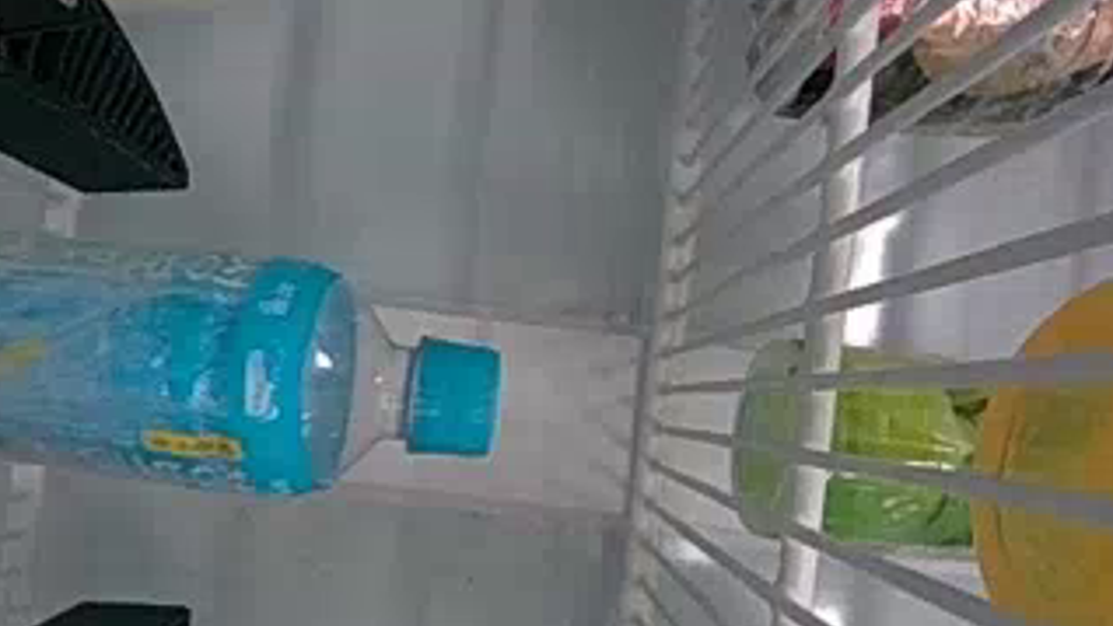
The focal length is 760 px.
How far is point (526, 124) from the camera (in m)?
0.36
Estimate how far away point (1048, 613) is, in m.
0.11
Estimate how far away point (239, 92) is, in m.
0.37
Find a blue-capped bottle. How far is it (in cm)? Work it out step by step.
Pixel: (197, 368)
Edge pixels: (145, 474), (170, 252)
Apparent size = √((170 − 145)² + (474 − 252)²) = 223 px
Physical size ≈ 5.7 cm
Depth = focal length × physical size ÷ apparent size = 760 × 5.7 ÷ 223 = 19.4 cm
